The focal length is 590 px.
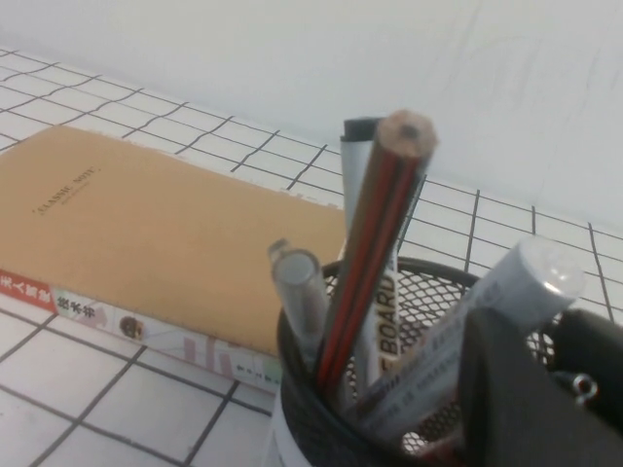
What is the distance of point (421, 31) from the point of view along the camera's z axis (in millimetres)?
491

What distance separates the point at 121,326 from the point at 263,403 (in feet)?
0.253

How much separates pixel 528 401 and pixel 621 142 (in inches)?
18.42

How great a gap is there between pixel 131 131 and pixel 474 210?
0.972 ft

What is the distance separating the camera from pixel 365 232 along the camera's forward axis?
10.1 cm

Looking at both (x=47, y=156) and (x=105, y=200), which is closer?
(x=105, y=200)

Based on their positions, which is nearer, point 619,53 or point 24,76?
point 619,53

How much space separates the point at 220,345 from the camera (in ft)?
0.878

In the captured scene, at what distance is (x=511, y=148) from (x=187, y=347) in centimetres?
35.5

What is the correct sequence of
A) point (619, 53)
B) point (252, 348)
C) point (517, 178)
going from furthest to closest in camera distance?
1. point (517, 178)
2. point (619, 53)
3. point (252, 348)

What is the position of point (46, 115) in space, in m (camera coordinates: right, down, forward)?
(-0.217, -0.105, 0.499)

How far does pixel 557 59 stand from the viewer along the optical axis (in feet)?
1.536

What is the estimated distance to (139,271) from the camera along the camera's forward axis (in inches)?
11.61

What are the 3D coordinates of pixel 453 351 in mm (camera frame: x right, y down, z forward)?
(28, 21, 111)

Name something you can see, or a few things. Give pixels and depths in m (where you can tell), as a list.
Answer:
- grey-capped marker [515,286]
- whiteboard marker [379,316]
- slim grey pen [301,292]
- red-and-black pencil [375,253]: 0.105 m

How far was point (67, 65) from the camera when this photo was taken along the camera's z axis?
615 millimetres

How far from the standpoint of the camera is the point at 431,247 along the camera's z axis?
0.423 m

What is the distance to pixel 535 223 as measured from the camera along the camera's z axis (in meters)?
0.488
